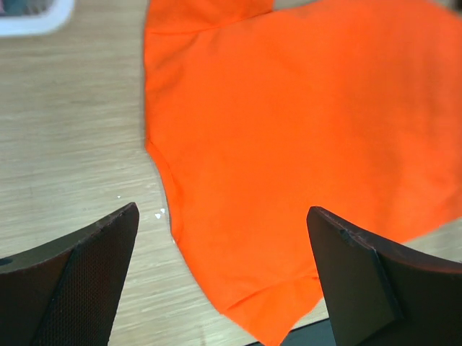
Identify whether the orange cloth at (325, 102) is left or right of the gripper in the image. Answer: Right.
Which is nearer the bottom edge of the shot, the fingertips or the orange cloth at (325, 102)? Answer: The fingertips.
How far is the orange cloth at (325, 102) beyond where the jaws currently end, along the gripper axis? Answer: Roughly 11.4 inches.
